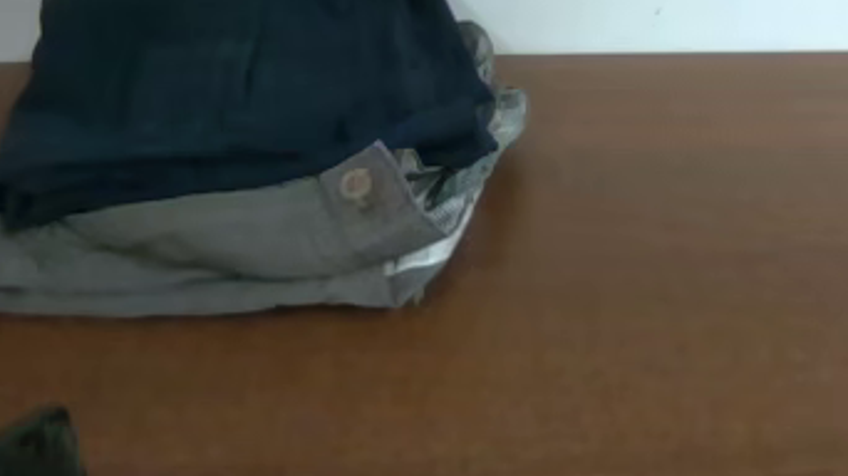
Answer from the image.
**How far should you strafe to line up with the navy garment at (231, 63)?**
13.7 centimetres left, approximately.

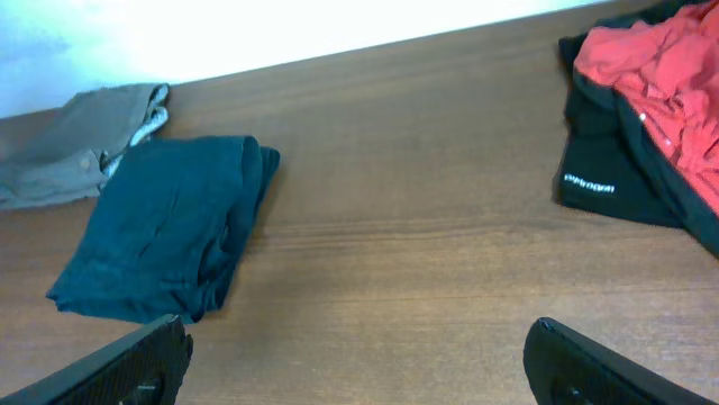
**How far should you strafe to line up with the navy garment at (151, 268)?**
25.7 centimetres left, approximately.

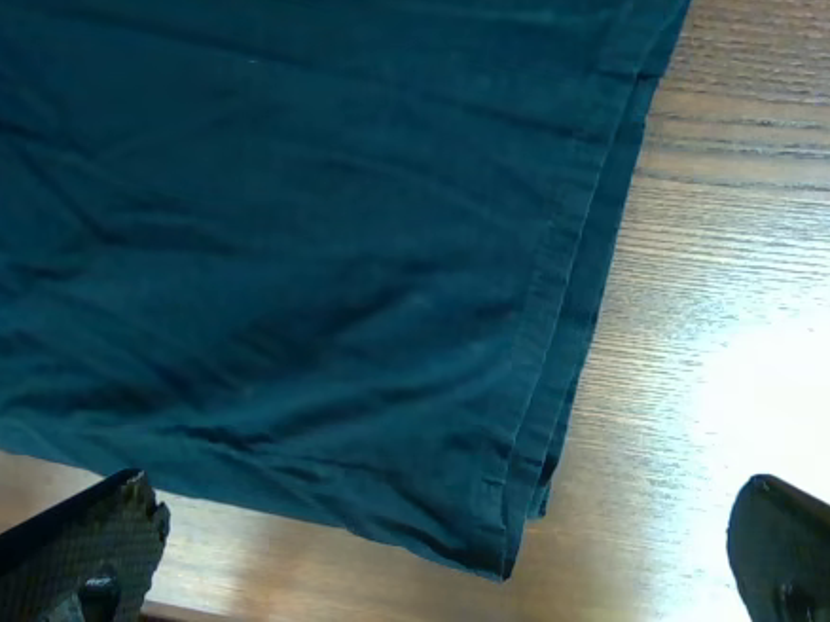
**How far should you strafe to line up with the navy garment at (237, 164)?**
7.9 centimetres left, approximately.

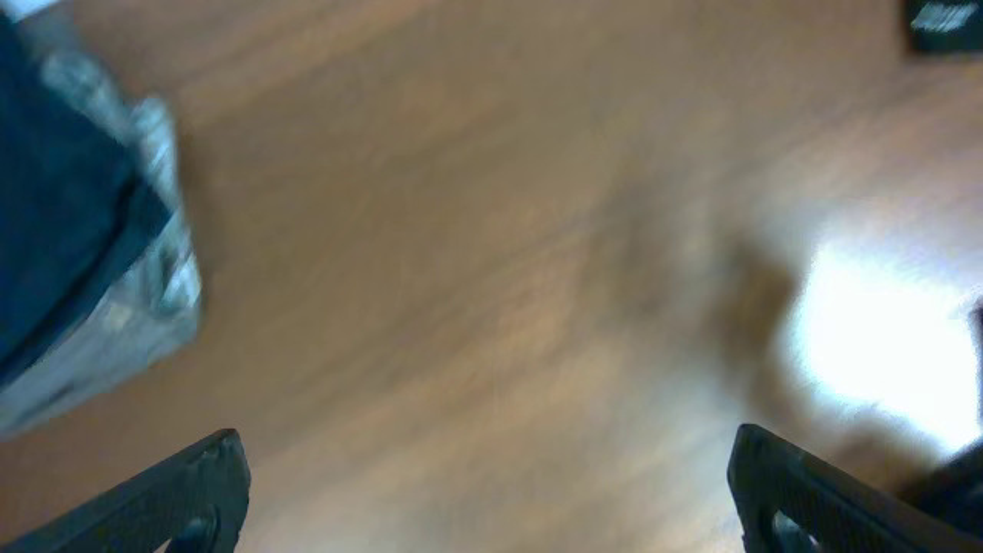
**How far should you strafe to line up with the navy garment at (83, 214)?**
29.7 centimetres left, approximately.

